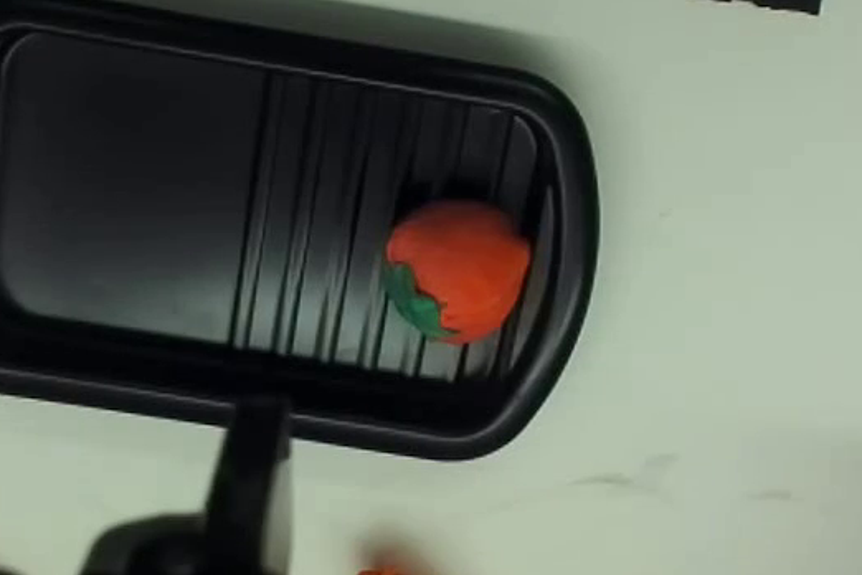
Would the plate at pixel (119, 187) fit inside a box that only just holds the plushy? no
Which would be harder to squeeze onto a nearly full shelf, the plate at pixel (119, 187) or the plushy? the plate
